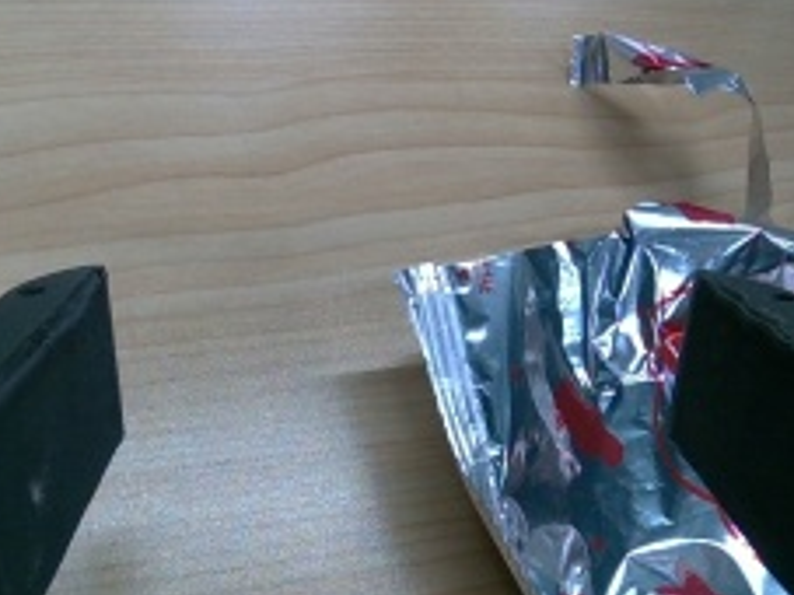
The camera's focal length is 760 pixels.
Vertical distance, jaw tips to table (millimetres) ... 50
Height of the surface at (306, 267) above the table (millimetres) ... 0
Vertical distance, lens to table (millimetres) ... 137
